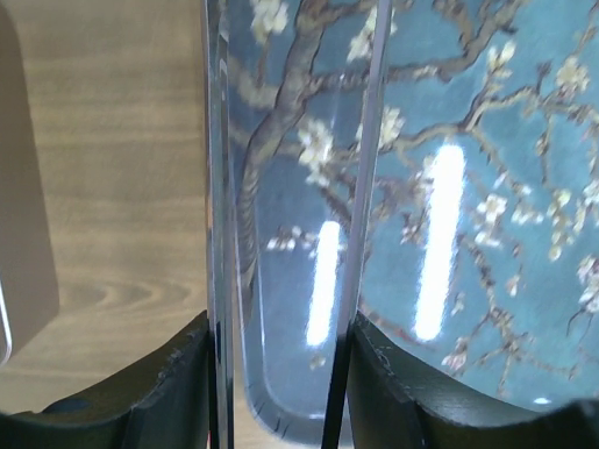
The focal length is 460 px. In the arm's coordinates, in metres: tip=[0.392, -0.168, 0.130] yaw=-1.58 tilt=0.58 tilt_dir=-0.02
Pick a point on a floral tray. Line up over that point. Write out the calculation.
Floral tray: at (491, 216)
Where the gripper would land: (280, 237)
Gap right in the picture ≈ 0.118 m
Gap up in the picture ≈ 0.011 m
Picture right, in the arm's axes = (cos(yaw), sin(yaw)) = (cos(-1.58), sin(-1.58)) = (-0.009, -1.000)
Picture up, in the arm's axes = (-sin(yaw), cos(yaw)) = (1.000, -0.009)
Move = gap right × picture right + gap up × picture up = 0.118 × (-0.009, -1.000) + 0.011 × (1.000, -0.009) = (0.010, -0.118) m
Target = tip + move = (0.392, -0.168) + (0.010, -0.118) = (0.402, -0.286) m
Length of the move = √(0.010² + (-0.118)²) = 0.118 m
Already lined up (within 0.02 m)? 0.118 ≥ 0.02, so no
